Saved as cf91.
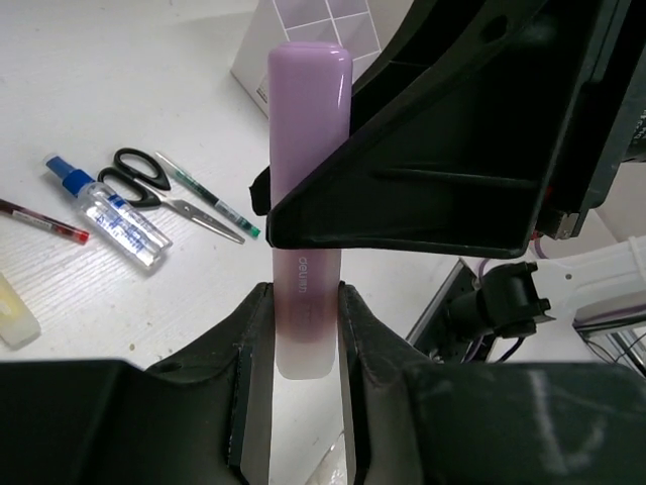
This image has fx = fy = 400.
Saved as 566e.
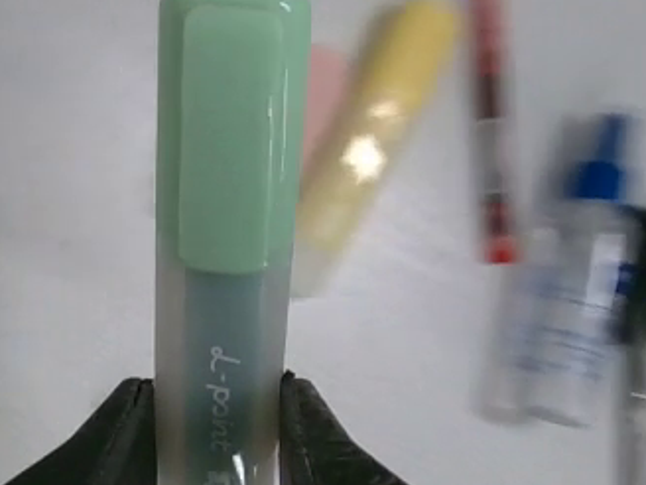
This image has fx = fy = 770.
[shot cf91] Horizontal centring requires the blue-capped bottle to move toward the right.
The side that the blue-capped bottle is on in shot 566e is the right.
